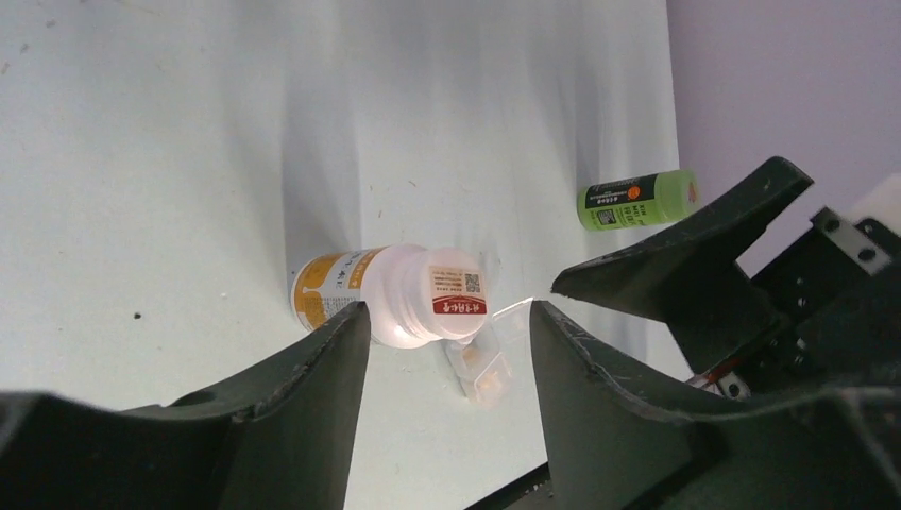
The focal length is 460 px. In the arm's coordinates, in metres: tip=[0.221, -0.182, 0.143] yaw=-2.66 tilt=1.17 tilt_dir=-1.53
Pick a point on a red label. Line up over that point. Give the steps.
Red label: pixel (452, 305)
Going straight down, the gripper lands at: (270, 313)
Error right in the image ≈ 0.029 m
Error up in the image ≈ 0.003 m
Image right, in the arm's axes = (cos(yaw), sin(yaw)) = (cos(-2.66), sin(-2.66)) = (-0.886, -0.463)
Image up, in the arm's axes = (-sin(yaw), cos(yaw)) = (0.463, -0.886)
Move = error right × image right + error up × image up = 0.029 × (-0.886, -0.463) + 0.003 × (0.463, -0.886) = (-0.024, -0.016) m
New position = tip + move = (0.221, -0.182) + (-0.024, -0.016) = (0.197, -0.198) m
Length of the move = √((-0.024)² + (-0.016)²) = 0.029 m
Already lined up (within 0.02 m)? 0.029 ≥ 0.02, so no
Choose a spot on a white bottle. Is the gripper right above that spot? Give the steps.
White bottle: pixel (418, 284)
Going straight down, the gripper lands at: (270, 313)
Error right in the image ≈ 0.015 m
Error up in the image ≈ 0.011 m
Image right, in the arm's axes = (cos(yaw), sin(yaw)) = (cos(-2.66), sin(-2.66)) = (-0.886, -0.463)
Image up, in the arm's axes = (-sin(yaw), cos(yaw)) = (0.463, -0.886)
Move = error right × image right + error up × image up = 0.015 × (-0.886, -0.463) + 0.011 × (0.463, -0.886) = (-0.008, -0.017) m
New position = tip + move = (0.221, -0.182) + (-0.008, -0.017) = (0.213, -0.199) m
Length of the move = √((-0.008)² + (-0.017)²) = 0.019 m
Lined up (within 0.02 m)? 0.019 < 0.02, so yes
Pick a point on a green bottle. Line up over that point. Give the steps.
Green bottle: pixel (651, 199)
Going straight down, the gripper lands at: (270, 313)
Error right in the image ≈ 0.324 m
Error up in the image ≈ 0.104 m
Image right, in the arm's axes = (cos(yaw), sin(yaw)) = (cos(-2.66), sin(-2.66)) = (-0.886, -0.463)
Image up, in the arm's axes = (-sin(yaw), cos(yaw)) = (0.463, -0.886)
Move = error right × image right + error up × image up = 0.324 × (-0.886, -0.463) + 0.104 × (0.463, -0.886) = (-0.239, -0.242) m
New position = tip + move = (0.221, -0.182) + (-0.239, -0.242) = (-0.018, -0.424) m
Length of the move = √((-0.239)² + (-0.242)²) = 0.340 m
Already lined up (within 0.02 m)? 0.340 ≥ 0.02, so no
